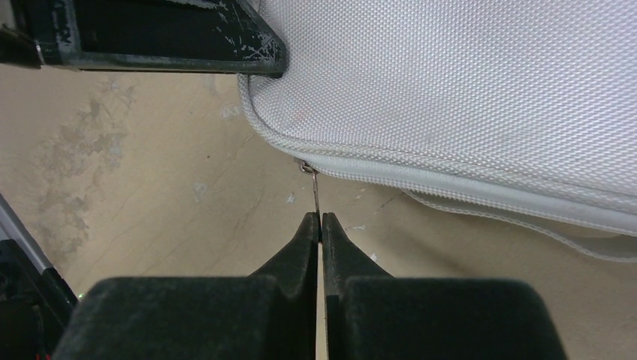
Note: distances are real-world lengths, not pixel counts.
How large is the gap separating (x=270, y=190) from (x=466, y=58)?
16.6 cm

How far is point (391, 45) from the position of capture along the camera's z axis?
124 millimetres

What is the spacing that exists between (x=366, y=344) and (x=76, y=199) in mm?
390

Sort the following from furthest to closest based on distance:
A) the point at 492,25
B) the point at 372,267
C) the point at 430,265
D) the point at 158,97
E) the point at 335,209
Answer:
the point at 158,97, the point at 335,209, the point at 430,265, the point at 492,25, the point at 372,267

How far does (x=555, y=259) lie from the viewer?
0.582 ft

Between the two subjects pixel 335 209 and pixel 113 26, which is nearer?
pixel 113 26

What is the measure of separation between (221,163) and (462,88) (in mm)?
197

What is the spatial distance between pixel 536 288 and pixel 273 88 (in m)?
0.178

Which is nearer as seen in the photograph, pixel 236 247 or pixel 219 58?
pixel 219 58

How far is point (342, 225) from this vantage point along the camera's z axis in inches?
8.76

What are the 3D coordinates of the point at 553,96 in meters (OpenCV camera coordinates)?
(0.073, -0.029, 0.103)

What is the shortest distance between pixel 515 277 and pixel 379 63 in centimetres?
14.5

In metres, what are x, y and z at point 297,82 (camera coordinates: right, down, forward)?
(-0.012, -0.045, 0.143)

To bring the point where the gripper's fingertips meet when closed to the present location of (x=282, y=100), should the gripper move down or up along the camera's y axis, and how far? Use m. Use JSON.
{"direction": "up", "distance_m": 0.054}

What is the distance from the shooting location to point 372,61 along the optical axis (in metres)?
0.126

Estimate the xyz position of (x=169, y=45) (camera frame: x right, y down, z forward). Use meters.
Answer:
(-0.056, -0.051, 0.117)

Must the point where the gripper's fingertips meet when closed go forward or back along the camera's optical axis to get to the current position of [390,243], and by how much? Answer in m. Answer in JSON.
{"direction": "forward", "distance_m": 0.061}

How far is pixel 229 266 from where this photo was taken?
0.841ft

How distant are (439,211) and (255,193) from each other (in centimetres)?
13.2

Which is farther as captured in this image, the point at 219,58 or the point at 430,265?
the point at 430,265

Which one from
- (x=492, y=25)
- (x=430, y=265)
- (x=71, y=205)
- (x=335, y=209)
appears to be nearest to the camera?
(x=492, y=25)

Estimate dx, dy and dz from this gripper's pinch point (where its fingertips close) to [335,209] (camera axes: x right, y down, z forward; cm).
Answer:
(0.9, 0.1, 7.5)

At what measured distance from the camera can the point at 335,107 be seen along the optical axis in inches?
5.17

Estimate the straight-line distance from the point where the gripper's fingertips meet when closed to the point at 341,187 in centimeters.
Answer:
7.6

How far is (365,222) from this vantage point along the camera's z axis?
8.54 inches

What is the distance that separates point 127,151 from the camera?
30.1cm

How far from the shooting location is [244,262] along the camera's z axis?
25.1 cm
